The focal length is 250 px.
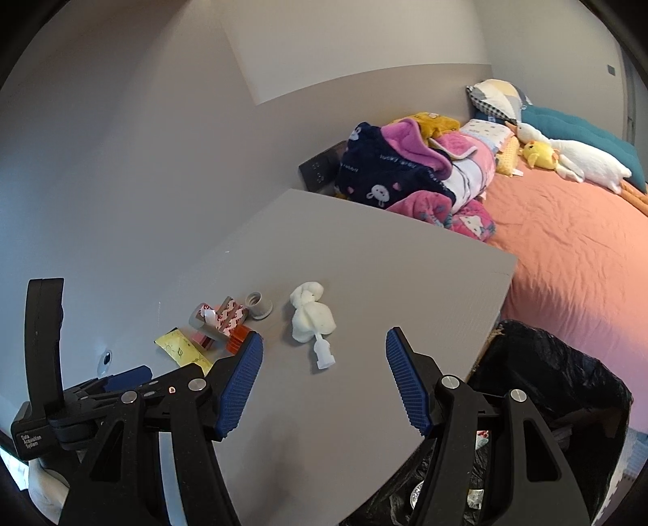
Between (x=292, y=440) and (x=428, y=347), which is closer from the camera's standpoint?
(x=292, y=440)

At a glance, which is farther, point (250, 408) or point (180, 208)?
point (180, 208)

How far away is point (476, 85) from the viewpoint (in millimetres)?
1111

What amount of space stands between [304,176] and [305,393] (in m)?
0.50

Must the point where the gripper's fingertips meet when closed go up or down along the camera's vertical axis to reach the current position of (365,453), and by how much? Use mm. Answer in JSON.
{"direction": "down", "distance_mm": 122}

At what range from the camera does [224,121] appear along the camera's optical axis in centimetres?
39.9

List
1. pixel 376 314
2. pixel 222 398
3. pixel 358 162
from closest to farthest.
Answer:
pixel 222 398, pixel 376 314, pixel 358 162

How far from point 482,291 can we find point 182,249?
20.45 inches

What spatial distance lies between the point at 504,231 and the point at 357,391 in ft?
2.34

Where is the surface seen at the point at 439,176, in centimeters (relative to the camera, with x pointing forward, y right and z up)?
(47.0, 24.7, 20.7)

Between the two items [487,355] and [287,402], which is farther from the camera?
[487,355]

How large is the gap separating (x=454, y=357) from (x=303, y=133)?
556 millimetres

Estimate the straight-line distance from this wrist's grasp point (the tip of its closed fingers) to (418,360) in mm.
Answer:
54

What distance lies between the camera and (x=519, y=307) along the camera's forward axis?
0.56 metres

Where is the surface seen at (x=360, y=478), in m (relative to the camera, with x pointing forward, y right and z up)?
(0.156, 0.030, -0.176)

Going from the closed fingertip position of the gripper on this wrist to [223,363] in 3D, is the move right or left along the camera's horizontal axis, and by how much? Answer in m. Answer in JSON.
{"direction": "left", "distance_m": 0.042}

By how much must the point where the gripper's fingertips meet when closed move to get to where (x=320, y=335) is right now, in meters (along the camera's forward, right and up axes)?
(0.131, -0.007, -0.031)

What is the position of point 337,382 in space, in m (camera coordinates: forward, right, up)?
(0.229, 0.012, -0.110)

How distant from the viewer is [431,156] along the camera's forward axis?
0.46 meters

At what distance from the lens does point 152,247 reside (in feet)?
1.31

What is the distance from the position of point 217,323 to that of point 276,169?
38.8cm

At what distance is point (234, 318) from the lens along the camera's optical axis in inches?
12.27

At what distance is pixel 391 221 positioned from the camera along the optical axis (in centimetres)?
37.5

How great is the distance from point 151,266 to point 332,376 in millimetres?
413

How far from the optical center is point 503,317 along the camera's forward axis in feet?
2.06

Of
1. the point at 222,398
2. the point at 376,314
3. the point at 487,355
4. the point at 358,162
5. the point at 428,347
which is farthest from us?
the point at 358,162

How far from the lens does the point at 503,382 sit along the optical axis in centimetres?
33.7
